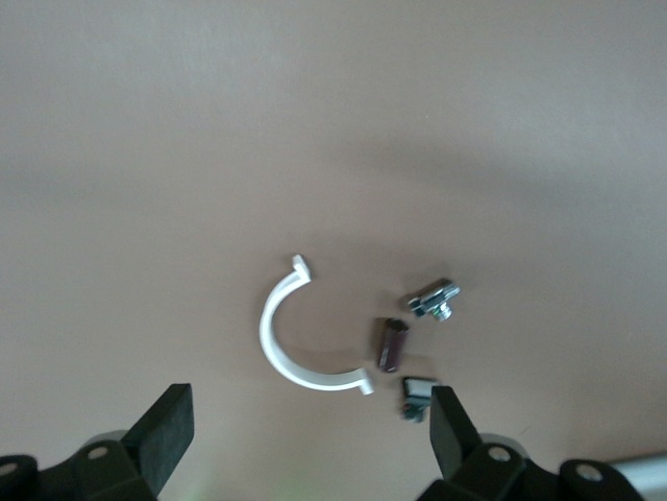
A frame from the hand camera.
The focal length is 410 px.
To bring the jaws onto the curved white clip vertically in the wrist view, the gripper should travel 9 mm up.
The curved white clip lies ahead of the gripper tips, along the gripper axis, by 294 mm.
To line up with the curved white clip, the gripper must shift left.
